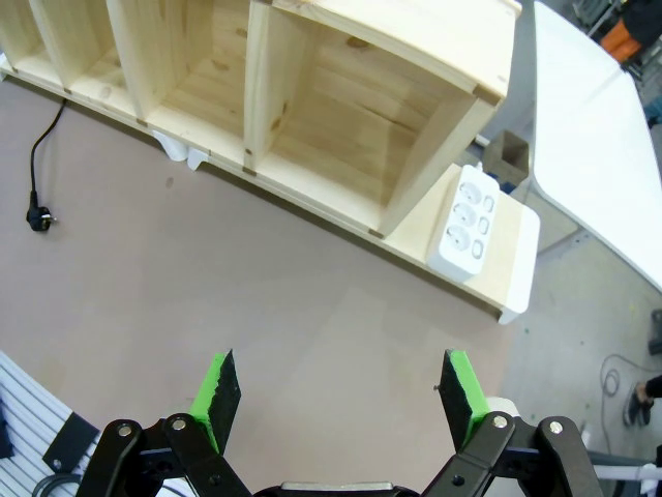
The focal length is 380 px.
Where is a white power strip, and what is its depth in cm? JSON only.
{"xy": [460, 238], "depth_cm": 48.8}
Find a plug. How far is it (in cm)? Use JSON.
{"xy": [39, 217], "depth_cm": 43.3}
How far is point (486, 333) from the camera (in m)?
0.55
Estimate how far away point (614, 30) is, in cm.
235.7
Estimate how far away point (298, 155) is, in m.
0.50
